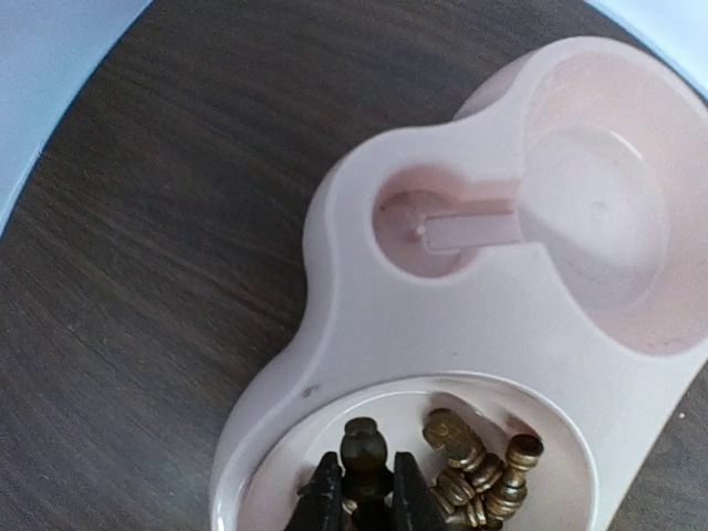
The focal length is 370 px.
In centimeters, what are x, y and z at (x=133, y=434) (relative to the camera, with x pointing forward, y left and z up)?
(14.4, 11.0, -7.5)

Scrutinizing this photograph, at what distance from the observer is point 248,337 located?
0.149 m

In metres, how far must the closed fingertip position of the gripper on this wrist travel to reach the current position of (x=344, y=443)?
0.013

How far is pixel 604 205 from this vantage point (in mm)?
148

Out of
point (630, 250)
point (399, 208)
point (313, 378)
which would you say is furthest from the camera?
point (630, 250)

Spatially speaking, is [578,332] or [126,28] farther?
[126,28]

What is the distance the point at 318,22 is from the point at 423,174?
0.123 metres

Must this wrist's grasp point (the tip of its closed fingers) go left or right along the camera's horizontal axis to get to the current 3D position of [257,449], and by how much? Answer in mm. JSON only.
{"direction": "left", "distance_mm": 31}

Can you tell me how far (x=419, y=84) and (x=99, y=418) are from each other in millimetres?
228

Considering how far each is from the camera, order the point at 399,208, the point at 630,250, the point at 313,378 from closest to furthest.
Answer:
the point at 313,378 → the point at 399,208 → the point at 630,250

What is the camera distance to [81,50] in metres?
0.158

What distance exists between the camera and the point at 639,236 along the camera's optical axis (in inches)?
5.77

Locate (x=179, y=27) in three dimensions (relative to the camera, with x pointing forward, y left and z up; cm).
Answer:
(16.4, 10.7, 14.4)

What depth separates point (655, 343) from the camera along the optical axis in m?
0.111

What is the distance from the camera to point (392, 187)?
0.112 m

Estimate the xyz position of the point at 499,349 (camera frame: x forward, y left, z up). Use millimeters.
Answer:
(99, -38, -21)

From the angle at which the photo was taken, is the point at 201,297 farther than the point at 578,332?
Yes

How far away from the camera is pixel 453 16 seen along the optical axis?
16.6 cm

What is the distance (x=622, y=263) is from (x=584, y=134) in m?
0.064

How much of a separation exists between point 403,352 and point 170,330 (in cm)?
10.8

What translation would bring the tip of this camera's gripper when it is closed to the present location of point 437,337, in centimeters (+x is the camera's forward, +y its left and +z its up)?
(0.6, -1.9, 3.6)

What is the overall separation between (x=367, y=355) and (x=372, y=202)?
0.138 ft

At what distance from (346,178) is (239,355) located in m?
0.090

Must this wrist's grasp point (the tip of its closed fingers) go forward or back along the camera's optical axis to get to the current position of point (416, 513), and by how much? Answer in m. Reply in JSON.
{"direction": "back", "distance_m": 0.030}

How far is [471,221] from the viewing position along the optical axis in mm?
127

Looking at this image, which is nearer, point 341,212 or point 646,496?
point 341,212

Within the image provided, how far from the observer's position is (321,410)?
9.7 centimetres
